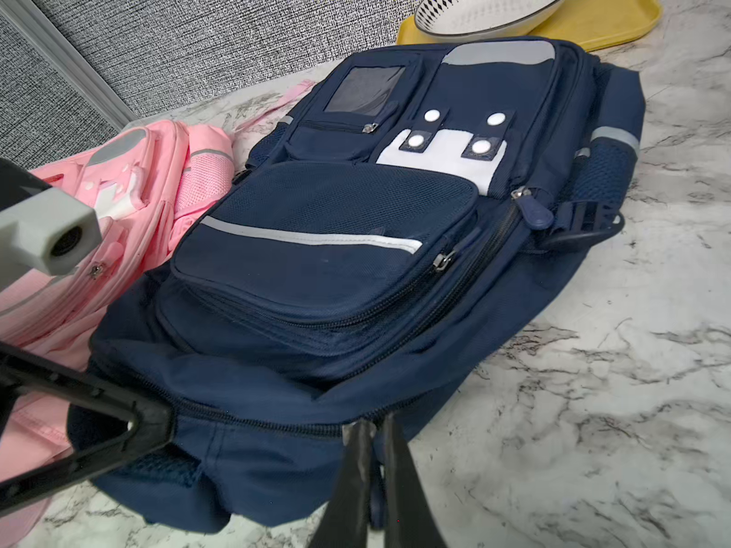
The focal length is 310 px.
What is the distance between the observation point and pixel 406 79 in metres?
0.296

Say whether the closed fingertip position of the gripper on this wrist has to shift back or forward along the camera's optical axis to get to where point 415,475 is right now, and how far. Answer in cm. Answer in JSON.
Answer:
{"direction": "back", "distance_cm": 2.4}

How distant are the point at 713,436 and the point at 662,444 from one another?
2.4 centimetres

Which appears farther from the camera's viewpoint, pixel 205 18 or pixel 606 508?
pixel 205 18

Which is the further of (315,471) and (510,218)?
(510,218)

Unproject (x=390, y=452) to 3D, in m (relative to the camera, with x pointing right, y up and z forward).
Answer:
(0.007, -0.042, 0.079)

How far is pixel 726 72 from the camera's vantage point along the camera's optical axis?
255mm

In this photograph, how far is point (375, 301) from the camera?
0.146 m

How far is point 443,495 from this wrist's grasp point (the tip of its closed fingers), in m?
0.113

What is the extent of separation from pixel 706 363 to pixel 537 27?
401 mm

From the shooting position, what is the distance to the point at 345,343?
0.152m

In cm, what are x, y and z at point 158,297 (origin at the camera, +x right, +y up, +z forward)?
(-13.9, -1.4, 21.4)

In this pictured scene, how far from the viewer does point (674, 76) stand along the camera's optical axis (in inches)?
10.75

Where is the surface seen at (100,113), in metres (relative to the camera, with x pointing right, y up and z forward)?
(-0.623, 0.355, 0.748)

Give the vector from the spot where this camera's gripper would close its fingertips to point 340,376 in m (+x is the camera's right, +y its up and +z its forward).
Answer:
(-0.017, 0.002, 0.057)

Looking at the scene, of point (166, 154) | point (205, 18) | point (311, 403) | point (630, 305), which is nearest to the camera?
point (311, 403)

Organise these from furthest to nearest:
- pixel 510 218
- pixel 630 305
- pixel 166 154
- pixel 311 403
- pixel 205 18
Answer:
pixel 205 18
pixel 166 154
pixel 630 305
pixel 510 218
pixel 311 403

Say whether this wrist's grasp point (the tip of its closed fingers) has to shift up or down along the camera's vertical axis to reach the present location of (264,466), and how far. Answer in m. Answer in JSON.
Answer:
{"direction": "down", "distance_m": 0.033}

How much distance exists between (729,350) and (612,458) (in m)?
0.090

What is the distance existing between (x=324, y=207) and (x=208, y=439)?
0.135 meters

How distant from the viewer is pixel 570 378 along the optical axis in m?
0.183

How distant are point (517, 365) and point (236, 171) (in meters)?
0.436

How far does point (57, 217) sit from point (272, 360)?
0.394 ft

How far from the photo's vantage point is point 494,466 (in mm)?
175

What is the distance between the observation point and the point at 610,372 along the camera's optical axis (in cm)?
17.8

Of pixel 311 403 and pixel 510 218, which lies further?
pixel 510 218

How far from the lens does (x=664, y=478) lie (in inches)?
5.85
